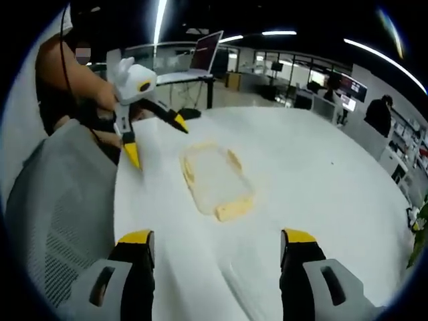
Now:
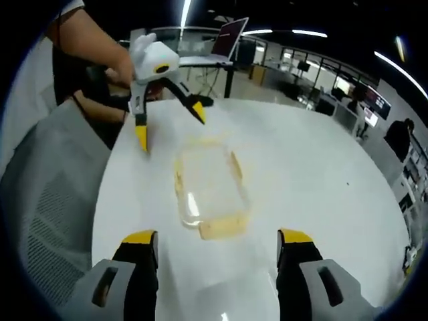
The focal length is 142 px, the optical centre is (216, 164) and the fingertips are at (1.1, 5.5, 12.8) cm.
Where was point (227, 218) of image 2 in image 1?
[236, 201]
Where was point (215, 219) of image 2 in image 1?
[227, 203]
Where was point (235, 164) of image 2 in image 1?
[233, 159]
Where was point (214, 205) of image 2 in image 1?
[222, 193]
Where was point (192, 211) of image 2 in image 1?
[206, 200]
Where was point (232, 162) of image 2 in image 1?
[230, 158]
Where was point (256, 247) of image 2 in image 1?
[265, 223]
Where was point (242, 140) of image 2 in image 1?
[234, 141]
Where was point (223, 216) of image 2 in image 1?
[232, 200]
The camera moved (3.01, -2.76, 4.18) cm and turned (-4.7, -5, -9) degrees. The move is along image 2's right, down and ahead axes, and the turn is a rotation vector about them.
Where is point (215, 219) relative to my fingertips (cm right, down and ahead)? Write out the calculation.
Match in image 1: (227, 203)
Lens distortion: small
Without the rotation = (227, 203) rotated by (4.7, 5, 9) degrees = (234, 193)
Parallax in y = 193 - 219 = -26 px
Pixels from centre = 193 - 164 = 29 px
Depth = (focal length * move down - pixels from centre * move ahead) / parallax = (142 * (-2.76) - 29 * 4.18) / (-26) = (-391.92 - 121.22) / (-26) = -513.14 / (-26) = 19.7 cm
Right of the camera ~ -0.2 cm
Down from the camera ~ 8.0 cm
From the fingertips = (right, down, depth) - fingertips = (-0.2, 8.0, 19.7) - (1.1, 5.5, 12.8) = (-1.3, 2.5, 6.9) cm
Between the fingers? no
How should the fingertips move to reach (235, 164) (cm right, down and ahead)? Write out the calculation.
Match in image 1: (233, 159)
Lens distortion: too large to triangulate
Depth by eye ~ 26.4 cm
Right of the camera = (x - centre x) * depth / focal length = (235 - 216) * 26.4 / 142 = 3.5 cm
Down from the camera = (y - centre y) * depth / focal length = (164 - 164) * 26.4 / 142 = 0.0 cm
From the fingertips = (right, down, depth) - fingertips = (3.5, 0.0, 26.4) - (1.1, 5.5, 12.8) = (2.4, -5.5, 13.6) cm
Between the fingers? no
